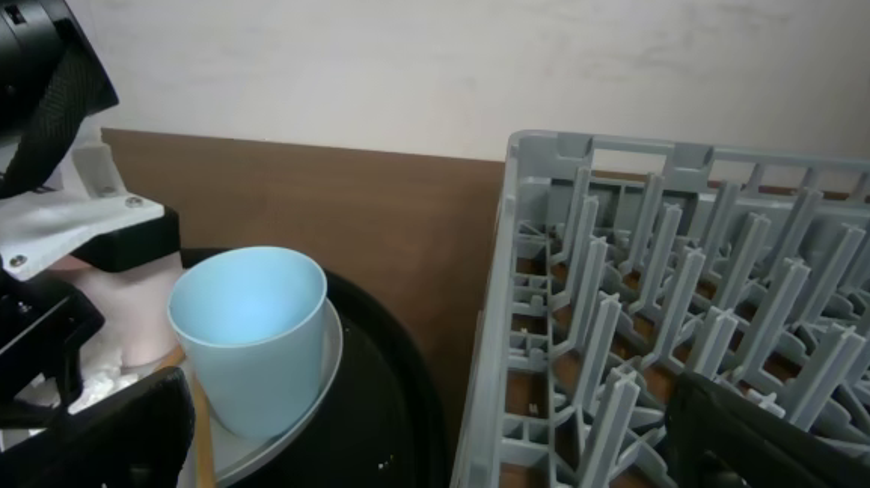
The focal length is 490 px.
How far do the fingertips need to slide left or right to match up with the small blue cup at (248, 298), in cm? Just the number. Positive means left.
10.0
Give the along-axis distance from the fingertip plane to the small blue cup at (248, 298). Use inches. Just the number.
6.3
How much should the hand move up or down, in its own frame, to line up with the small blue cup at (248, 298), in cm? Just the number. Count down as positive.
8.7
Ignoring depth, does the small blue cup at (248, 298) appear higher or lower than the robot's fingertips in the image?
higher
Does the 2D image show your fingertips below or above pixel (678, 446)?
above
